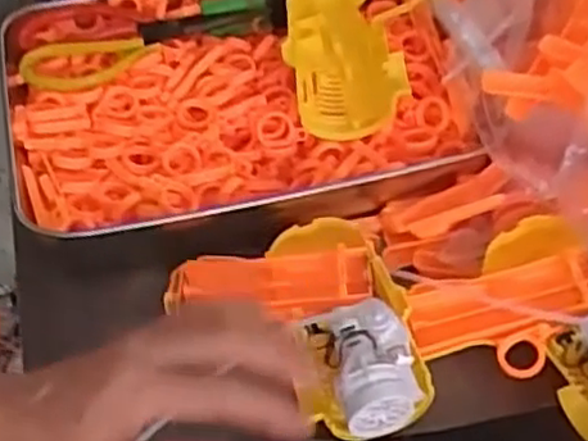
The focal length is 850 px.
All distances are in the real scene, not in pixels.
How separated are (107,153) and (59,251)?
6.7cm

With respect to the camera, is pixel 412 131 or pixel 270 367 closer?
pixel 270 367

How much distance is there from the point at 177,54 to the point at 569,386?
13.02 inches

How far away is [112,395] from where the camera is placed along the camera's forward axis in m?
0.364

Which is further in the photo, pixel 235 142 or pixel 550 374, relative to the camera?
pixel 235 142

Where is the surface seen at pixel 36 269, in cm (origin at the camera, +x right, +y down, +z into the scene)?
(-15.7, 3.0, 51.5)

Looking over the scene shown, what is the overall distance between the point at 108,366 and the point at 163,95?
23.8 centimetres

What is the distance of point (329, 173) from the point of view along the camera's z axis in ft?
1.720

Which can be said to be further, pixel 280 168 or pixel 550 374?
pixel 280 168

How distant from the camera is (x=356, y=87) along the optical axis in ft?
1.808

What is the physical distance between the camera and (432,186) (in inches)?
20.64

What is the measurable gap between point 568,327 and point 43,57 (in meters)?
0.375

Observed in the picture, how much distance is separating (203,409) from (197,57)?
304 millimetres

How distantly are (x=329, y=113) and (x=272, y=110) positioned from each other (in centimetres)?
3.7

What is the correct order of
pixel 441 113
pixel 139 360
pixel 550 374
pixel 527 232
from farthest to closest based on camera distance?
pixel 441 113, pixel 527 232, pixel 550 374, pixel 139 360

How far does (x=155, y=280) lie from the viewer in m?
0.519

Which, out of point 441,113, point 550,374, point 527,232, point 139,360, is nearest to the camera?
point 139,360

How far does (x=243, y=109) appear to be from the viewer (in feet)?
1.797

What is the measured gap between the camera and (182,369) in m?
0.371

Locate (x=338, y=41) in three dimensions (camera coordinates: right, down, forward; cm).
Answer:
(3.0, -12.0, 56.7)

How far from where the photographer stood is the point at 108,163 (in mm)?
522

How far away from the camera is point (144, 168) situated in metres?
0.518

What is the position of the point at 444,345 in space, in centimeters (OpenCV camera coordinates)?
(8.2, 6.8, 46.5)
